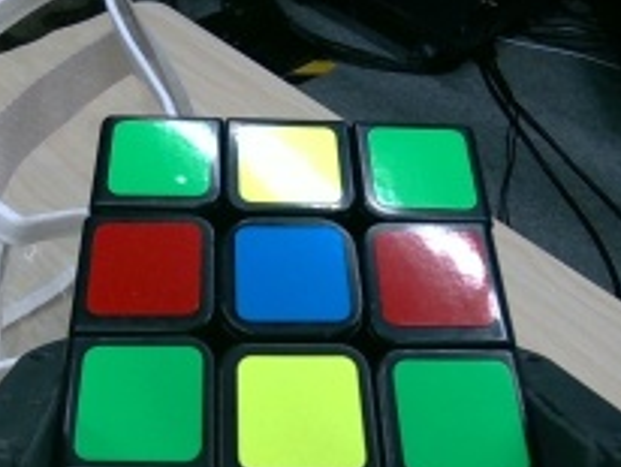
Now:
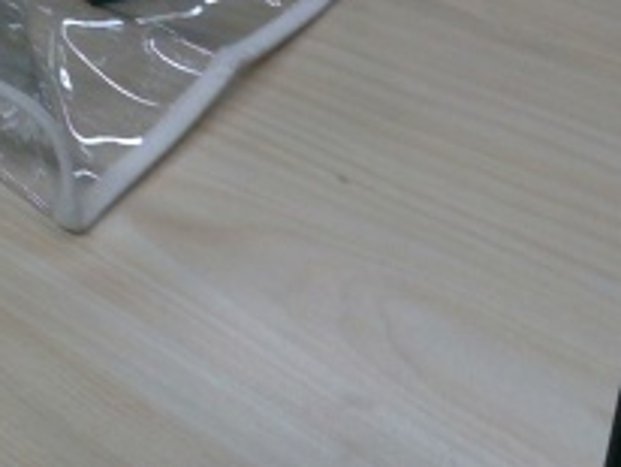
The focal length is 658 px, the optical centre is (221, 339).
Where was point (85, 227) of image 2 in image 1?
out of view
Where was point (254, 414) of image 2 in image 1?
out of view
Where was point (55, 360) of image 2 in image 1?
out of view
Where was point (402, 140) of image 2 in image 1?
out of view
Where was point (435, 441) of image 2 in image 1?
out of view
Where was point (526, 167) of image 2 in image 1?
out of view
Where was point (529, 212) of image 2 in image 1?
out of view
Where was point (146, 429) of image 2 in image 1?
out of view
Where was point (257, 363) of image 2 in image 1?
out of view
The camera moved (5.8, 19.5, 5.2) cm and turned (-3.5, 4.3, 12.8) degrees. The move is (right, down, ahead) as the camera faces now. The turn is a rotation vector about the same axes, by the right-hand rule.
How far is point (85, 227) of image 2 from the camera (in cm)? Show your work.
Same point in image 1: out of view, so can't triangulate
Estimated depth ≈ 22.4 cm
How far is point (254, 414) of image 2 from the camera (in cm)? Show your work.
Same point in image 1: out of view, so can't triangulate
Estimated depth ≈ 18.7 cm
